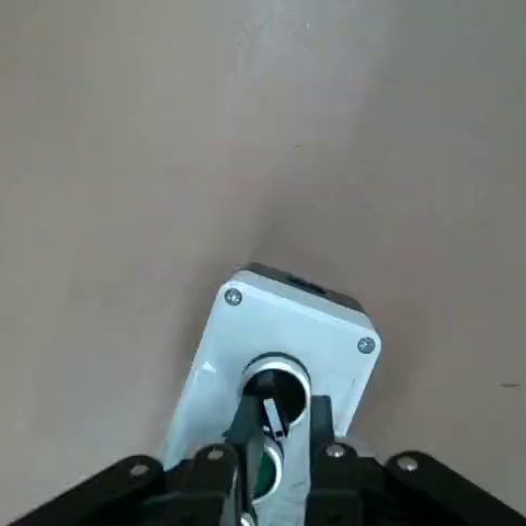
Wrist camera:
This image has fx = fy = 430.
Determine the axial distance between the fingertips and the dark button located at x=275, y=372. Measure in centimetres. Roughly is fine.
About 1 centimeter, forward only.
